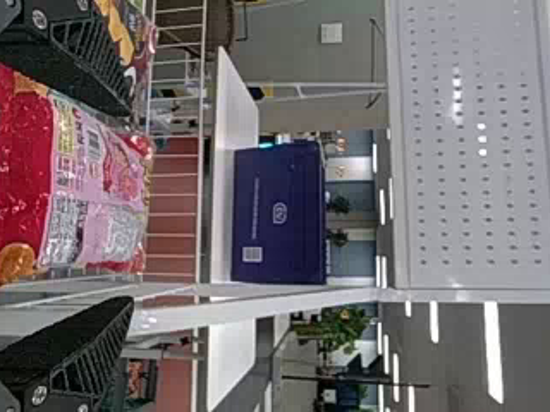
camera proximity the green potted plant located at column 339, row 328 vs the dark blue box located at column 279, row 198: The dark blue box.
